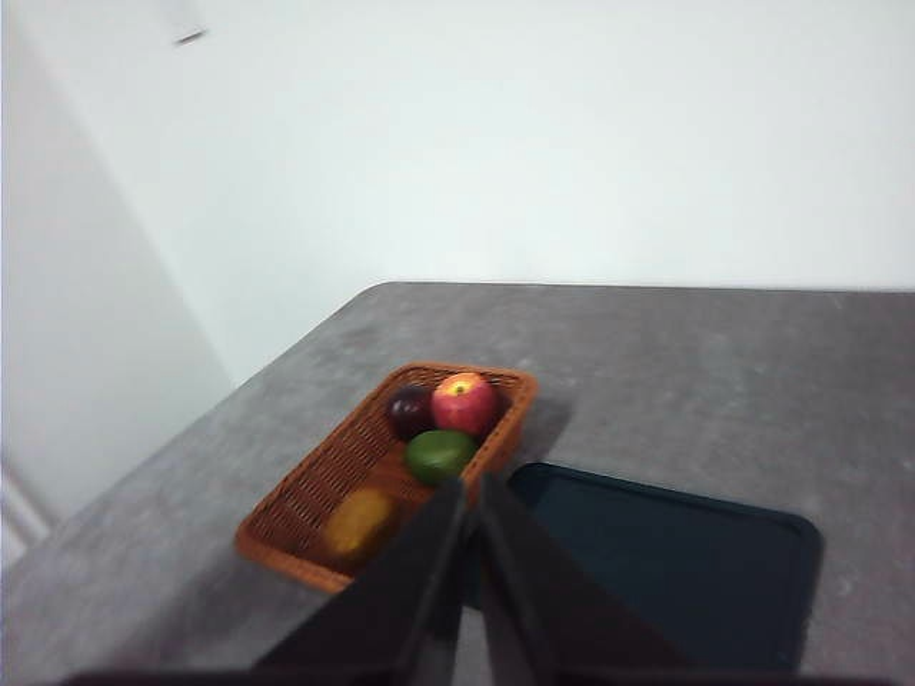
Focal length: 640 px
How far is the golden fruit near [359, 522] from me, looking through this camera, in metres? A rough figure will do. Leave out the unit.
0.56

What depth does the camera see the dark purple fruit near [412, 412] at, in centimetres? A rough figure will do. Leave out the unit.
67

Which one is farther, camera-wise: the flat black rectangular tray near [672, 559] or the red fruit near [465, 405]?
red fruit

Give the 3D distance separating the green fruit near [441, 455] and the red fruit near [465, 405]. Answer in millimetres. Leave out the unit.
58

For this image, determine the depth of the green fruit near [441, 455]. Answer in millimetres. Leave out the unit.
607

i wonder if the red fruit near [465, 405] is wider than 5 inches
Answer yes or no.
no

